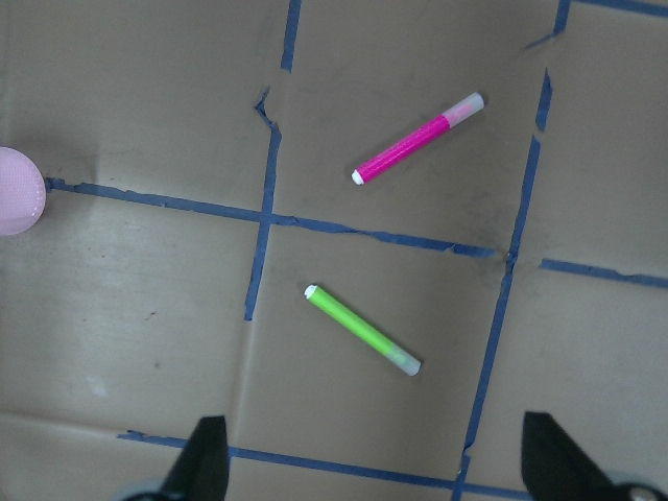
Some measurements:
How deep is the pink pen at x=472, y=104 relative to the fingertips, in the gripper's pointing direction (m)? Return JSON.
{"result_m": 0.287}
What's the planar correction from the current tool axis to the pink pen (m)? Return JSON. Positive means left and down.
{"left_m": -0.109, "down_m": -0.163}
